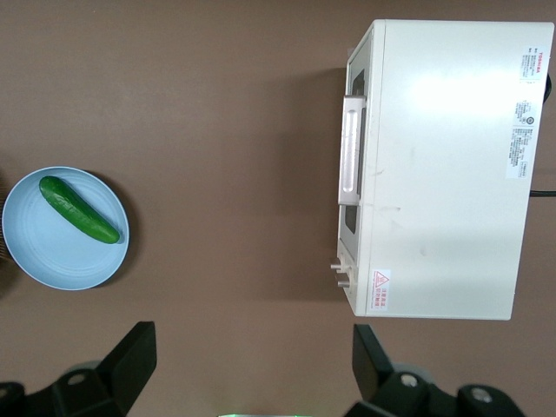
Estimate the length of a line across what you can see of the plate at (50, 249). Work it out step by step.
Real span ≈ 22.5 cm
Edge pixels: (65, 167), (65, 289)
Apparent span = 289 - 167 = 122 px
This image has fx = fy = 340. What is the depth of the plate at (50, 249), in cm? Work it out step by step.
Distance from the camera = focal length × real span / apparent span = 340 × 22.5 / 122 = 62.7 cm
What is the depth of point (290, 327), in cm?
65.1
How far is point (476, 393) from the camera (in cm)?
8.9
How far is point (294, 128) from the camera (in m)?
0.589
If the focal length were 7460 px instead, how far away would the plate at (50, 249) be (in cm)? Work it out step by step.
Distance from the camera = focal length × real span / apparent span = 7460 × 22.5 / 122 = 1375.8 cm
